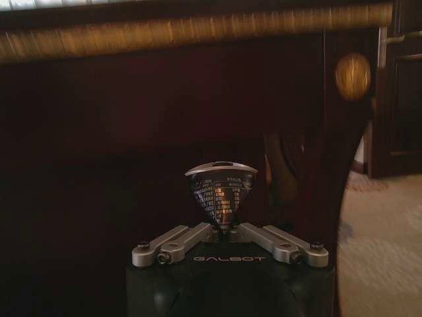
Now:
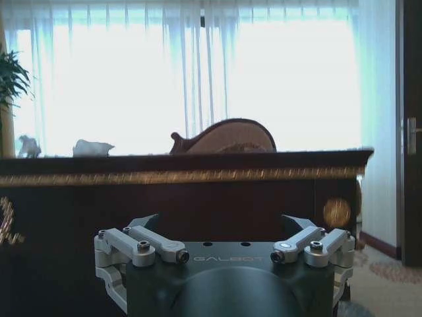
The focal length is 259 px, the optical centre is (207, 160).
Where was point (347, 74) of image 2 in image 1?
out of view
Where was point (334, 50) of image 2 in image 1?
out of view
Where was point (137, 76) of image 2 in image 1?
out of view
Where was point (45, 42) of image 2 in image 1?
out of view
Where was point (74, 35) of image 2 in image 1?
out of view
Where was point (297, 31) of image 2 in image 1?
out of view
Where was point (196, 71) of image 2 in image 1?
out of view
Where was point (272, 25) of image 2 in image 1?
out of view
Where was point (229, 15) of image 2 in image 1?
out of view
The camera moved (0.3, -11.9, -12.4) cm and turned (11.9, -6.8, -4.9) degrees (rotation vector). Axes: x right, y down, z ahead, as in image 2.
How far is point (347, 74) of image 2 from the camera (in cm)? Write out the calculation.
In image 1: out of view, so can't triangulate
Depth by eye ~ 244.2 cm
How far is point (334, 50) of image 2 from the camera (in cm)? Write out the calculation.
In image 1: out of view, so can't triangulate
Depth by eye ~ 245.1 cm
